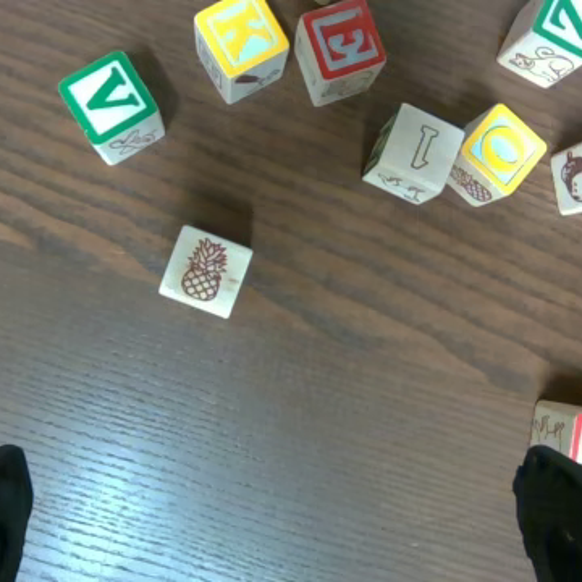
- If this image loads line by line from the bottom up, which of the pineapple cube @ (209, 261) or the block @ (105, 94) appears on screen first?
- The pineapple cube
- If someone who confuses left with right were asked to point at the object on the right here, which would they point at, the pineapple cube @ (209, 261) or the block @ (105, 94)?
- The block
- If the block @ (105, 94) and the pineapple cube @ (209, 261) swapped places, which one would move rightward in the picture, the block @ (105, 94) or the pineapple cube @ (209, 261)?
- The block
